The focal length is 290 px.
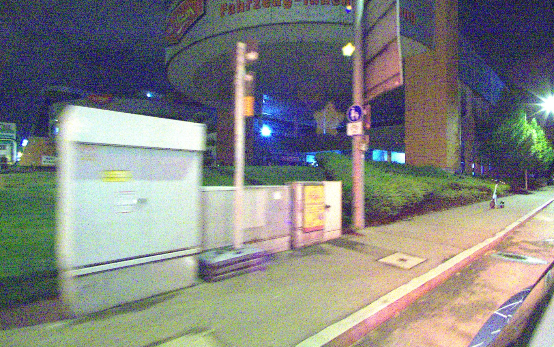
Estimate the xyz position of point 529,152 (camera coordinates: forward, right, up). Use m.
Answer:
(25.99, 23.23, 1.54)

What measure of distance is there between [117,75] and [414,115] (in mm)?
25792

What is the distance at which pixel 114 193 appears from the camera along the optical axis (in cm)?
290

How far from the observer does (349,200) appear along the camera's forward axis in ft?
26.7

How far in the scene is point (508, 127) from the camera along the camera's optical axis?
2668 cm

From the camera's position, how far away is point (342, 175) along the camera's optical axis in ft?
32.8

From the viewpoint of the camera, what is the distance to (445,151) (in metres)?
22.6

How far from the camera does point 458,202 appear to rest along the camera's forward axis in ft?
43.0

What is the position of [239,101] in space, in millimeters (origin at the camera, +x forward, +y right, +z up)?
(4052, -477, 932)

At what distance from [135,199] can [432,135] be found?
25.1 m

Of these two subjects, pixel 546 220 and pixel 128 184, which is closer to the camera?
pixel 128 184

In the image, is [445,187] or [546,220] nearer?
[546,220]

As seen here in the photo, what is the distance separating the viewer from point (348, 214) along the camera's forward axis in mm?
7886

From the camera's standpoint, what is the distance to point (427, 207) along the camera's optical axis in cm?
1078

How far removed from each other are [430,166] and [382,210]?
15.7 metres

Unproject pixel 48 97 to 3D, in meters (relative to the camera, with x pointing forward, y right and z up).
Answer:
(52.63, -41.26, 12.77)

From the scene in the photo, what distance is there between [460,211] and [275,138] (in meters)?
40.8

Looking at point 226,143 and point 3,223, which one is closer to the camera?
point 3,223

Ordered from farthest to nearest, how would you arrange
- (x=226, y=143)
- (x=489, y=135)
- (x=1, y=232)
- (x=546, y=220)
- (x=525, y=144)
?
1. (x=226, y=143)
2. (x=489, y=135)
3. (x=525, y=144)
4. (x=546, y=220)
5. (x=1, y=232)

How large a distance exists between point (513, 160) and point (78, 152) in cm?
3429

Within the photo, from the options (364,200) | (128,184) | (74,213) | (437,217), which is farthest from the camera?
(437,217)

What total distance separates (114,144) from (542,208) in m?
16.4

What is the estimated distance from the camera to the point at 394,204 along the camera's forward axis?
8237 millimetres
